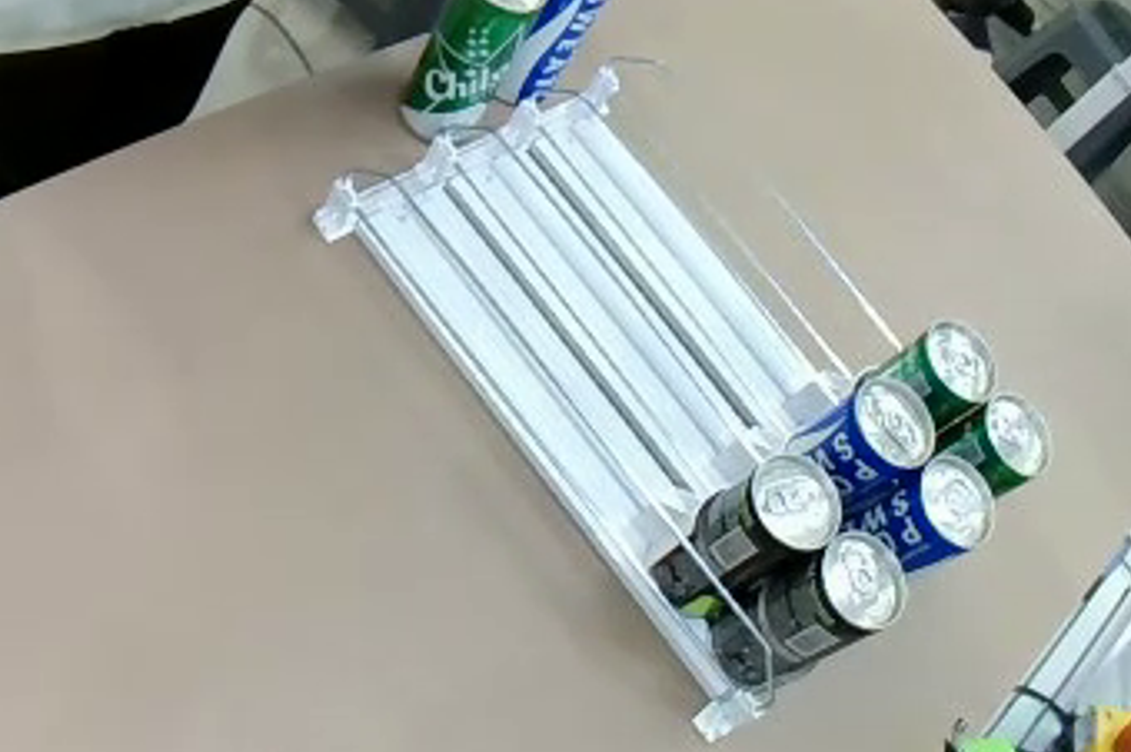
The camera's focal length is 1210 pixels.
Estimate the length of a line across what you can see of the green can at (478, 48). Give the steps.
Real span ≈ 5.0 cm
Edge pixels: (436, 27), (510, 64)
Span in the image = sqrt((510 - 436)^2 + (64 - 27)^2) = 83 px
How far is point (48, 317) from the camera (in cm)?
60.7
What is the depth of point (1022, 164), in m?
1.015
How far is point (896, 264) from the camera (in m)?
0.880
